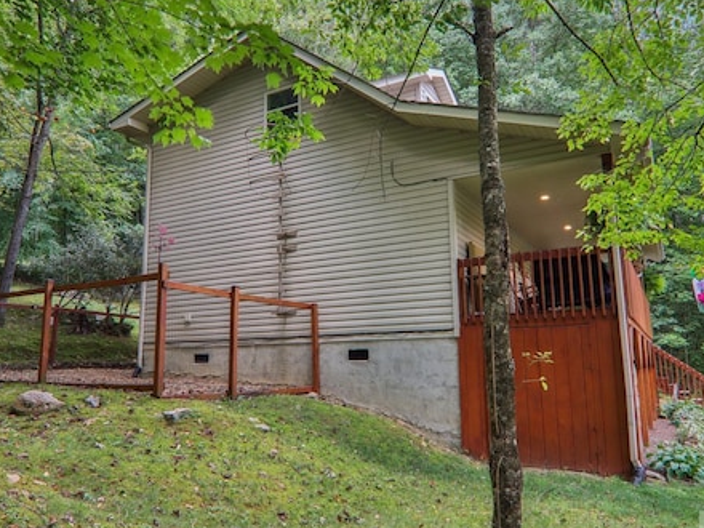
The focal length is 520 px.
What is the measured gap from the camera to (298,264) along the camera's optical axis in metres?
9.30

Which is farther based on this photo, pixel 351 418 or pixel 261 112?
pixel 261 112

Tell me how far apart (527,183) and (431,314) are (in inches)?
116

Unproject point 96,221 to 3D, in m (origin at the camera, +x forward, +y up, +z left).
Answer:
(15.78, 1.29, 7.76)

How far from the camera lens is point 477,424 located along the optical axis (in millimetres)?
7500

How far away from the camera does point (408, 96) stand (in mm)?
11182

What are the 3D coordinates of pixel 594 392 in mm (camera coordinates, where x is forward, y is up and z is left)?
(6949, -1722, -3240)

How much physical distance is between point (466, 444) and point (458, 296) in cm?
215

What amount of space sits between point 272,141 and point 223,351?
18.9 feet

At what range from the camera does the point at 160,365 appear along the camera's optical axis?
6.53 meters

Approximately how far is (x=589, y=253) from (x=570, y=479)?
293 cm

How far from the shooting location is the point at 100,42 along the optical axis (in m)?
3.61

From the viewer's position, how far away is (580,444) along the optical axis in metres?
6.96

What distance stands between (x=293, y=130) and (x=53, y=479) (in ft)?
11.6

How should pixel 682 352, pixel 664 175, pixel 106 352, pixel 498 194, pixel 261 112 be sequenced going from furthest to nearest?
1. pixel 682 352
2. pixel 106 352
3. pixel 261 112
4. pixel 664 175
5. pixel 498 194

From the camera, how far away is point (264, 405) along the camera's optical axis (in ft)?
23.1

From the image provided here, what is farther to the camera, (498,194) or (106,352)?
(106,352)

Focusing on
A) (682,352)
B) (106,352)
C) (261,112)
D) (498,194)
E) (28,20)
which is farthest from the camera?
(682,352)

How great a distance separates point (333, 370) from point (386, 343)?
1.07 meters

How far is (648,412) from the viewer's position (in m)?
9.28

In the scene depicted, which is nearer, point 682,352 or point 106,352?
point 106,352

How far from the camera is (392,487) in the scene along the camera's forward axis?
5.54m

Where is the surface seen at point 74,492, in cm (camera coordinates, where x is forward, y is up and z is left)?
(407, -179, 218)
